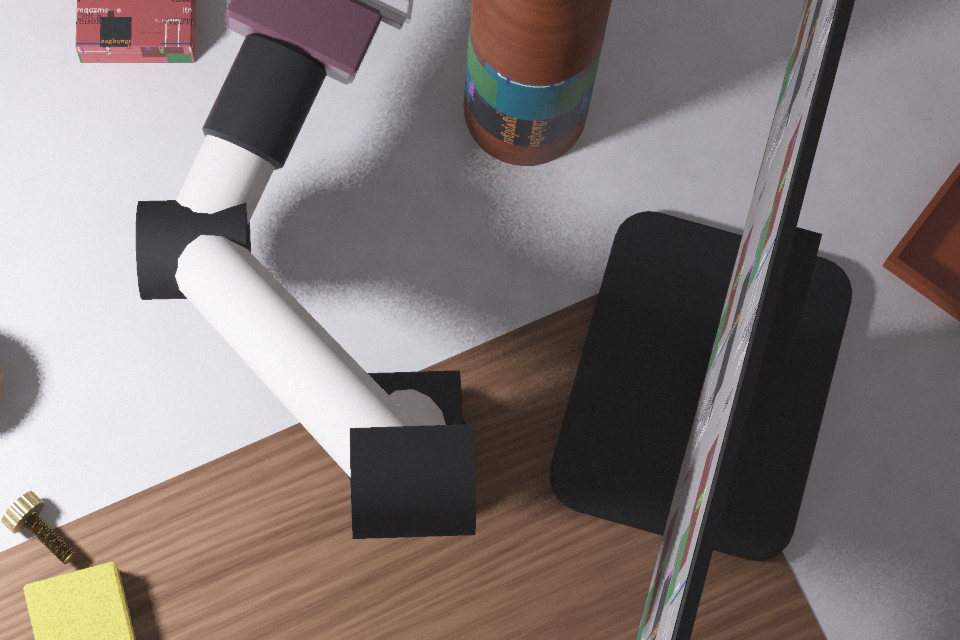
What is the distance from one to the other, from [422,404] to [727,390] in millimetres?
256

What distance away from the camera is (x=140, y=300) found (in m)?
1.691

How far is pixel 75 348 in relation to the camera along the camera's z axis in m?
1.680

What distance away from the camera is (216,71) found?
1.739 metres

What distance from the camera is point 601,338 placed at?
5.522ft

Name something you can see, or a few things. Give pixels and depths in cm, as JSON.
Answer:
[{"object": "bolt", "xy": [30, 519], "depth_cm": 162.6}]

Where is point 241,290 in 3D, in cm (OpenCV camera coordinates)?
(-14.7, -1.8, 151.2)

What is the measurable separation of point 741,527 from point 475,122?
33.3 cm

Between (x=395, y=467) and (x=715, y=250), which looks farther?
(x=715, y=250)

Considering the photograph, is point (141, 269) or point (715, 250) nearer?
point (141, 269)

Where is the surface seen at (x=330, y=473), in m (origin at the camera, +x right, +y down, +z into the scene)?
(-0.101, 0.104, 1.661)

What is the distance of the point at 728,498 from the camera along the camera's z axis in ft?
5.430

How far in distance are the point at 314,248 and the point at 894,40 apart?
1.456ft

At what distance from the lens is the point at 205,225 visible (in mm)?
1559

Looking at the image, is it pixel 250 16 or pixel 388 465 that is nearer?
pixel 388 465

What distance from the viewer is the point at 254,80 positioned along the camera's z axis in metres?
1.570

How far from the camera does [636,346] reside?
5.520ft

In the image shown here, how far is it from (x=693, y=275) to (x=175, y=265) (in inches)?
14.54
